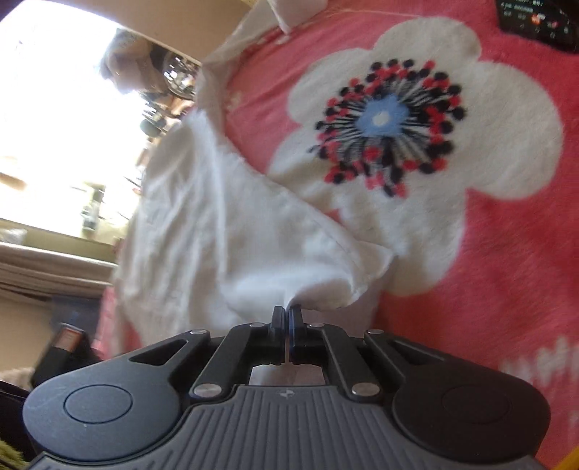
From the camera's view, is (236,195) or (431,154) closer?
(431,154)

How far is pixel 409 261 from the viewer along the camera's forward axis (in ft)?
0.519

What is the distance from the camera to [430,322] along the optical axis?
5.81 inches

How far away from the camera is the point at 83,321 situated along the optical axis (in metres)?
1.424

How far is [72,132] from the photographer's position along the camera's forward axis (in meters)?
2.105

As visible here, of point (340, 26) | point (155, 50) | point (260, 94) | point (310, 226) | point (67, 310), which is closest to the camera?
point (310, 226)

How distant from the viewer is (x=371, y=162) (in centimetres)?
18.3

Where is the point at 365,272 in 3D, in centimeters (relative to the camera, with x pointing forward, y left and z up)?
(14.8, -4.3, -1.4)

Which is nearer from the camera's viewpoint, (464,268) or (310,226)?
(464,268)

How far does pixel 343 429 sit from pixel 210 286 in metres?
0.273

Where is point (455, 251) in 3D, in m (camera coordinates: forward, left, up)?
(0.137, -0.098, -0.003)

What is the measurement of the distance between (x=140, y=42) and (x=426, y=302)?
1725 millimetres

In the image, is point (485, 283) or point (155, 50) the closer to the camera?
point (485, 283)

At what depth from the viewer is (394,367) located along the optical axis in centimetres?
6.2

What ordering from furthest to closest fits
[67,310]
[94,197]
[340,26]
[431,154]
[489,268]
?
[94,197] > [67,310] > [340,26] > [431,154] > [489,268]

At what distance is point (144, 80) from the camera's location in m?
1.244

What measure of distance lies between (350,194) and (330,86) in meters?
0.124

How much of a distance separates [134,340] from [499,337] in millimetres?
626

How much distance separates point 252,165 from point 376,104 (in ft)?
0.496

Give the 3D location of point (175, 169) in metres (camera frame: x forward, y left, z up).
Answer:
(0.427, 0.195, 0.136)

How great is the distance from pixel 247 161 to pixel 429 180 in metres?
0.207

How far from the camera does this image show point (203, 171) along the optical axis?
35.0 cm

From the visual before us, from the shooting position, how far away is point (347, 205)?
194 millimetres
